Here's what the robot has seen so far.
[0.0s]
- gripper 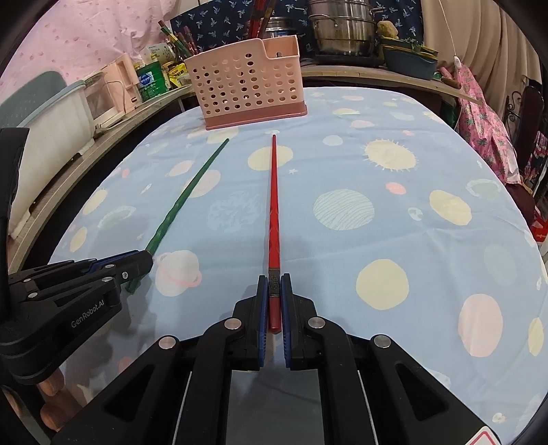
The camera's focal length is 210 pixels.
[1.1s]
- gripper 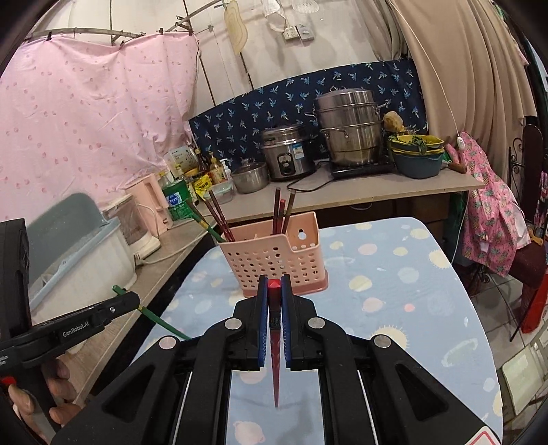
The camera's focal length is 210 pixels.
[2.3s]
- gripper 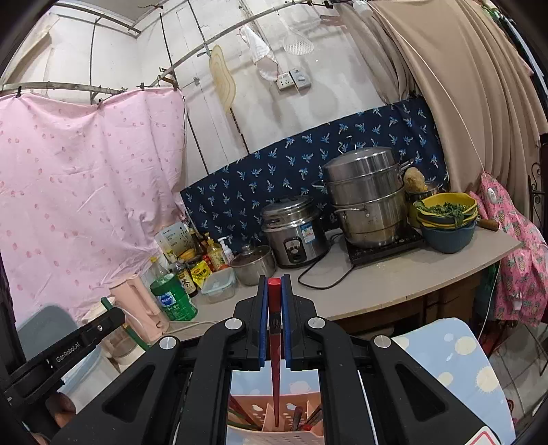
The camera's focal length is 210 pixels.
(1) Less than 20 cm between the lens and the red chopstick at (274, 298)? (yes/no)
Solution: Yes
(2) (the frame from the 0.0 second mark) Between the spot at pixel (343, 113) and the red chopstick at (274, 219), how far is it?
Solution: About 25.3 cm
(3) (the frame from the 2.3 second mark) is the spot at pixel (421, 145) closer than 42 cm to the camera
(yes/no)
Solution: No
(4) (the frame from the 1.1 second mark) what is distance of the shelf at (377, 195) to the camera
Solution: About 64.2 cm
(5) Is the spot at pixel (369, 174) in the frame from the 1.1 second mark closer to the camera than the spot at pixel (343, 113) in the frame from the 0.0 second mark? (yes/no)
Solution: No
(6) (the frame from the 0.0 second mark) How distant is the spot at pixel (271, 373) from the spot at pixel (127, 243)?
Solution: About 18.9 cm
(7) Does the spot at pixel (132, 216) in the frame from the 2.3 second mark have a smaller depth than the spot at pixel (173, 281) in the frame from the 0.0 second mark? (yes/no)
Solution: No
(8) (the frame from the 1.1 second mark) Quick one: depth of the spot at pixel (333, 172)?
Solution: About 84.7 cm
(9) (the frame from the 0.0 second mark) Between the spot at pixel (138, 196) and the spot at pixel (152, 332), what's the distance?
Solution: About 19.7 cm
